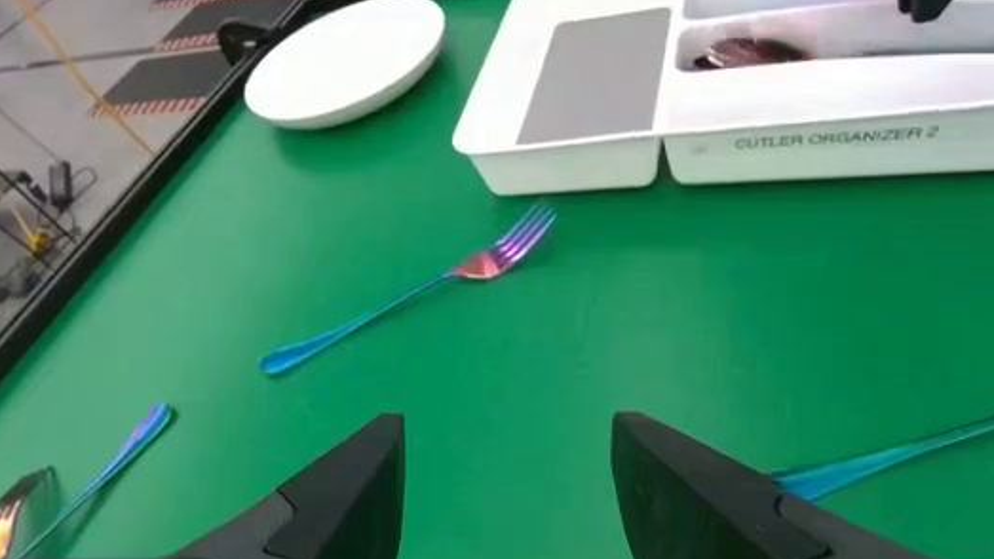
Prompt: how far ahead of the gripper tips is the teal handle at pixel (926, 449) along its axis
Response: 0.122 m.

Prompt: To center the teal handle at pixel (926, 449) on the gripper's axis, what sideways and vertical motion is required?
Response: Right 0.180 m; down 0.070 m.

